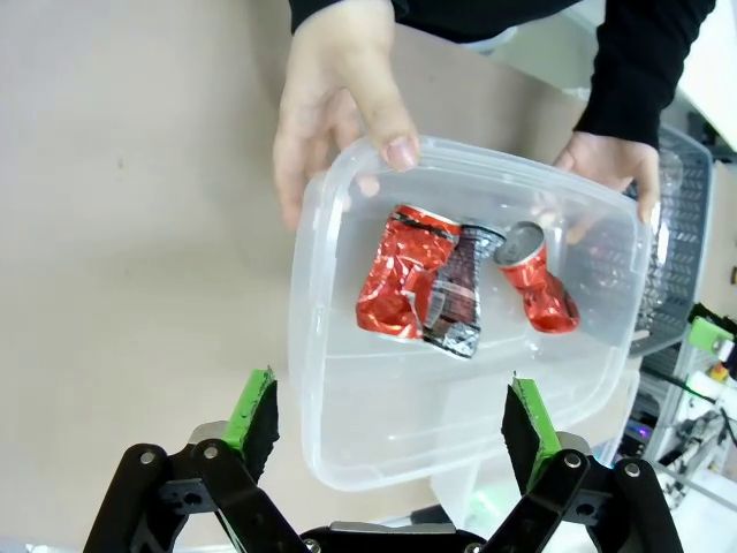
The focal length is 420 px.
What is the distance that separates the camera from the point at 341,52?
0.20 metres

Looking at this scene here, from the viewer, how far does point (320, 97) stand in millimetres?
229

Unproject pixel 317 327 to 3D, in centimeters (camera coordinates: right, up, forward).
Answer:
(-2.8, -2.5, 22.9)

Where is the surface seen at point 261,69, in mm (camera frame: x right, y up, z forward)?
(-95, 189, 330)

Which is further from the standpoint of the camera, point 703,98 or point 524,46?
point 524,46

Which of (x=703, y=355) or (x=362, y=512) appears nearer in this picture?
(x=362, y=512)

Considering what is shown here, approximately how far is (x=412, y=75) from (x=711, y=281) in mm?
1360

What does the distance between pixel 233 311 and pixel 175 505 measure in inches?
11.27

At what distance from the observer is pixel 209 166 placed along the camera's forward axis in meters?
0.33

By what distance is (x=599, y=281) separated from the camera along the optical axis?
37.8 centimetres

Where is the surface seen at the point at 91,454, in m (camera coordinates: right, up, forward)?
(-0.283, -0.175, 0.335)

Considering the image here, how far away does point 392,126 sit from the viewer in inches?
7.42

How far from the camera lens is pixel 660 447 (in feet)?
4.42

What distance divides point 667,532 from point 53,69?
45.6cm

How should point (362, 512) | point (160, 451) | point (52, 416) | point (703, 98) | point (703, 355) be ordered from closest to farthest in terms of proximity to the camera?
point (160, 451), point (52, 416), point (362, 512), point (703, 98), point (703, 355)

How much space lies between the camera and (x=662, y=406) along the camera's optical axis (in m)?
1.37

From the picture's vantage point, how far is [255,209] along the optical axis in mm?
359

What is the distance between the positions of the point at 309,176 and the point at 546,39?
173.7cm

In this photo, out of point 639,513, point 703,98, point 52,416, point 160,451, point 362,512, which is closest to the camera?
point 639,513

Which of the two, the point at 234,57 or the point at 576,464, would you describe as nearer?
the point at 576,464

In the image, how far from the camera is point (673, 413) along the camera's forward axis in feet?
4.32

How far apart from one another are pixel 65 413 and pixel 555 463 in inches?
16.44

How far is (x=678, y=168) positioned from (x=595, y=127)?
30.1 cm
